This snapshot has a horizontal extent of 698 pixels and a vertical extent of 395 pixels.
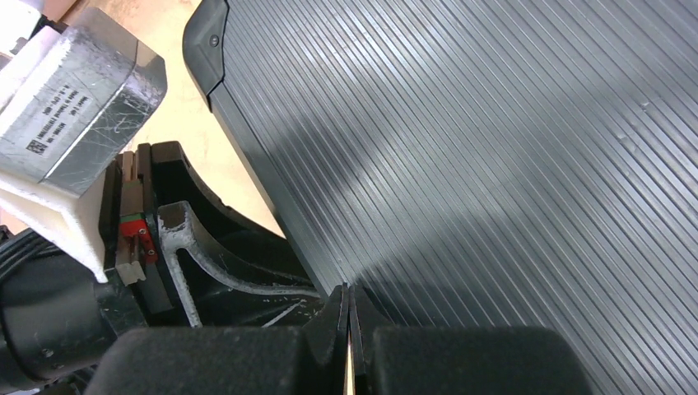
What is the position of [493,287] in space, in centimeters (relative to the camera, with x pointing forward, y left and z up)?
(12.9, -5.0, -3.1)

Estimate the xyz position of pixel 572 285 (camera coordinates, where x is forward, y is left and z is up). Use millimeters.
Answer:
(118, -72, -28)

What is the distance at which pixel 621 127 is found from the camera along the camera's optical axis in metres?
0.108

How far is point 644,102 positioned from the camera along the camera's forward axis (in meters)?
0.105

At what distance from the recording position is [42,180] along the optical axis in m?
0.097

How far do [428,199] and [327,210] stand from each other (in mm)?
46

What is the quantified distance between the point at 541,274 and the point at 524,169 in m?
0.036

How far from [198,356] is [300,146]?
0.448 feet

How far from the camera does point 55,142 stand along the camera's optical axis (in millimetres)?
94

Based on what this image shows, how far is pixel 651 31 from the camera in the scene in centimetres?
10.3

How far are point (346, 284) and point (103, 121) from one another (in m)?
0.097

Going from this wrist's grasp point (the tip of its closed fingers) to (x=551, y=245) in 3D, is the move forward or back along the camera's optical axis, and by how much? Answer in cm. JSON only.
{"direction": "back", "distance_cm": 2.7}

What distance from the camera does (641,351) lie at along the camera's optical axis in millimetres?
110

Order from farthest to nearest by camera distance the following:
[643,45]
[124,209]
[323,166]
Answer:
[323,166] > [124,209] > [643,45]

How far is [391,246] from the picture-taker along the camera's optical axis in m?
0.146

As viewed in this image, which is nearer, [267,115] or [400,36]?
[400,36]

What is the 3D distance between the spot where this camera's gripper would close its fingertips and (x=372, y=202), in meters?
0.037

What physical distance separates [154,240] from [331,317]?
7.7cm

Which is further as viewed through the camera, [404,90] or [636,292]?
[404,90]

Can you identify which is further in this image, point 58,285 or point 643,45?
point 58,285

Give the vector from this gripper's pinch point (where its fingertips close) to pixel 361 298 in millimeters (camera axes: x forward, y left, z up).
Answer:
(-28, -4, 4)

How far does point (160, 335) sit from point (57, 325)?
13.7 centimetres

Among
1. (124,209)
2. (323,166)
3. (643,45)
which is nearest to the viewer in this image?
(643,45)

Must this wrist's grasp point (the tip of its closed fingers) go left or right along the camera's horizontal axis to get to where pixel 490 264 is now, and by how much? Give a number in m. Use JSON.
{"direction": "right", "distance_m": 0.051}

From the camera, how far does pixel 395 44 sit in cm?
14.0

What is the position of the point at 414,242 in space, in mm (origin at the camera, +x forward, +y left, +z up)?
(142, -23, -16)

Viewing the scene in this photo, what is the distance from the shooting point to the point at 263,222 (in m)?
0.304
